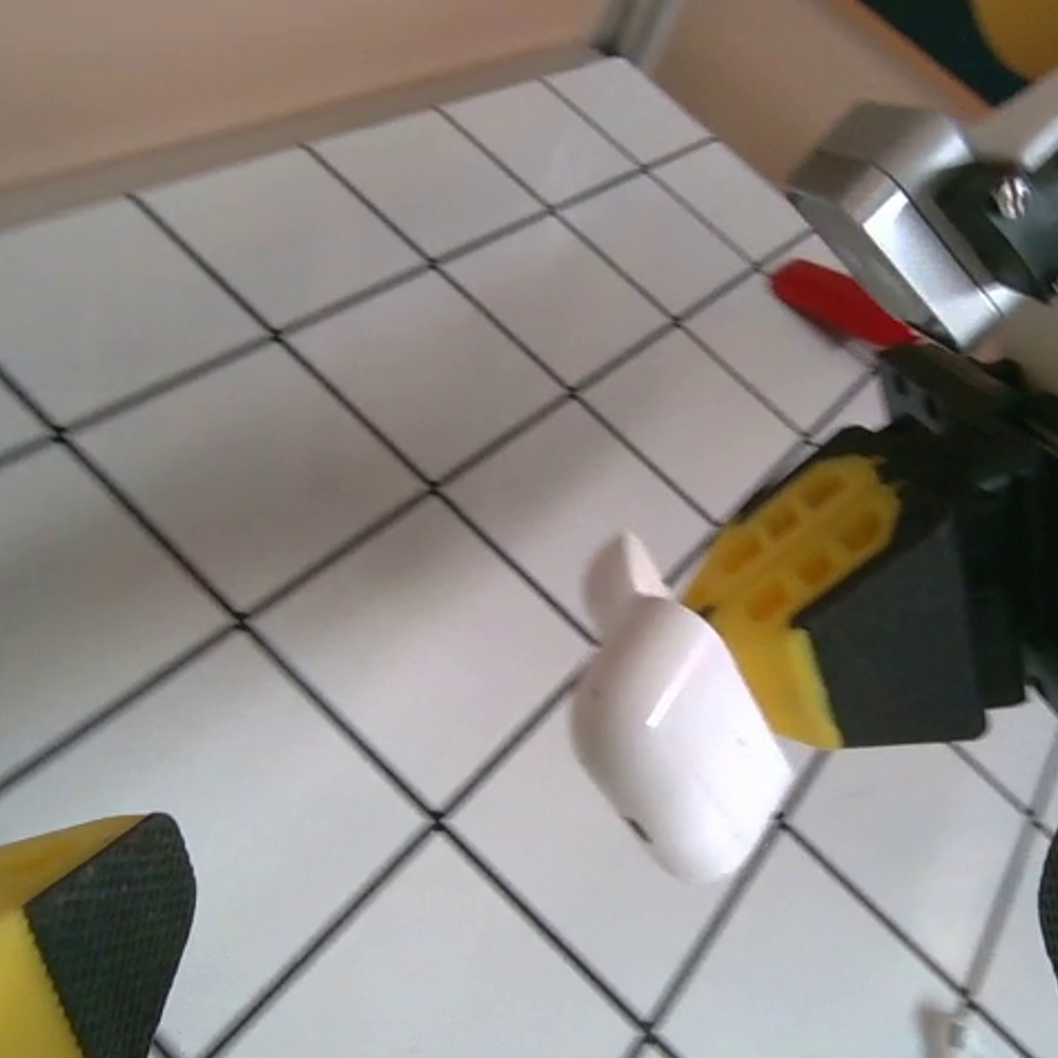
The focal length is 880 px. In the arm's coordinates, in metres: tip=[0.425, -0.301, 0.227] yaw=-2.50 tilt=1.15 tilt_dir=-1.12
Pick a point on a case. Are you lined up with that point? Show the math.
Case: at (676, 738)
Going straight down, the gripper lands: below the picture
Gap right in the picture ≈ 0.027 m
Gap up in the picture ≈ 0.035 m
Picture right, in the arm's axes = (cos(yaw), sin(yaw)) = (cos(-2.50), sin(-2.50)) = (-0.801, -0.598)
Picture up, in the arm's axes = (-sin(yaw), cos(yaw)) = (0.598, -0.801)
Move = gap right × picture right + gap up × picture up = 0.027 × (-0.801, -0.598) + 0.035 × (0.598, -0.801) = (-0.001, -0.044) m
New position = tip + move = (0.425, -0.301) + (-0.001, -0.044) = (0.424, -0.345) m
Length of the move = √((-0.001)² + (-0.044)²) = 0.044 m
Lined up (within 0.02 m)? 0.044 ≥ 0.02, so no
